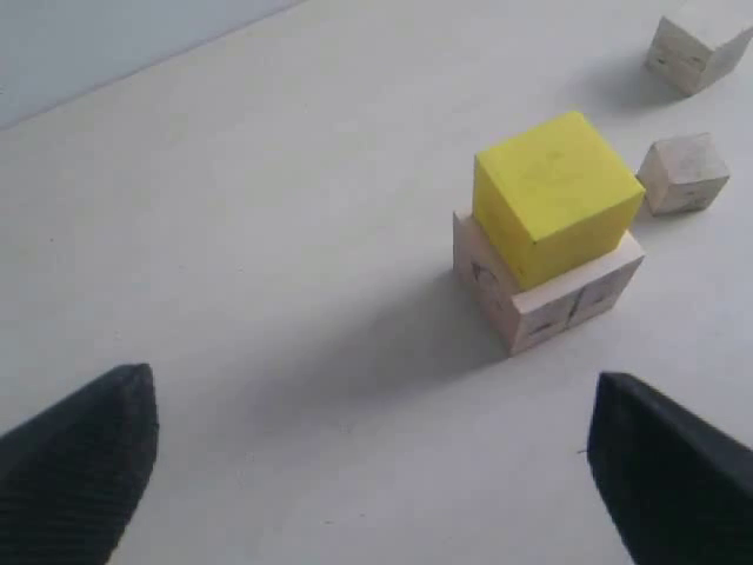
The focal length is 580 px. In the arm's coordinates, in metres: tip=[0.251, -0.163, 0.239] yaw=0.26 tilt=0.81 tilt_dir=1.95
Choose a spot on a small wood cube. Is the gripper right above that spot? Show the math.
Small wood cube: at (701, 40)
Where the gripper would land: (429, 491)
Gap right in the picture ≈ 0.216 m
Gap up in the picture ≈ 0.310 m
Picture right, in the arm's axes = (cos(yaw), sin(yaw)) = (cos(0.26), sin(0.26)) = (0.966, 0.257)
Picture up, in the arm's axes = (-sin(yaw), cos(yaw)) = (-0.257, 0.966)
Move = gap right × picture right + gap up × picture up = 0.216 × (0.966, 0.257) + 0.310 × (-0.257, 0.966) = (0.129, 0.355) m
New position = tip + move = (0.251, -0.163) + (0.129, 0.355) = (0.380, 0.192) m
Distance to move = √(0.129² + 0.355²) = 0.378 m
Lined up (within 0.02 m)? 0.378 ≥ 0.02, so no
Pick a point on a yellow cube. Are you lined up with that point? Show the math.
Yellow cube: at (558, 199)
Where the gripper would land: (429, 491)
Gap right in the picture ≈ 0.072 m
Gap up in the picture ≈ 0.124 m
Picture right, in the arm's axes = (cos(yaw), sin(yaw)) = (cos(0.26), sin(0.26)) = (0.966, 0.257)
Picture up, in the arm's axes = (-sin(yaw), cos(yaw)) = (-0.257, 0.966)
Move = gap right × picture right + gap up × picture up = 0.072 × (0.966, 0.257) + 0.124 × (-0.257, 0.966) = (0.038, 0.138) m
New position = tip + move = (0.251, -0.163) + (0.038, 0.138) = (0.289, -0.025) m
Distance to move = √(0.038² + 0.138²) = 0.143 m
Lined up (within 0.02 m)? 0.143 ≥ 0.02, so no
